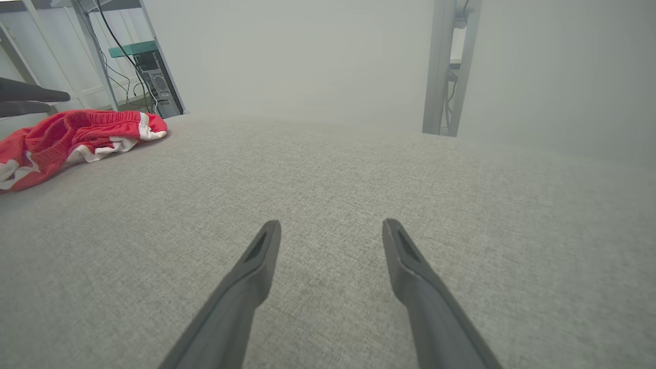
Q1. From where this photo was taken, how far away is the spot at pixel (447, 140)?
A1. 232 mm

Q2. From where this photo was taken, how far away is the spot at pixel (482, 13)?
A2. 401 mm

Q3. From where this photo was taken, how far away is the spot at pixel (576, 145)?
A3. 416 mm

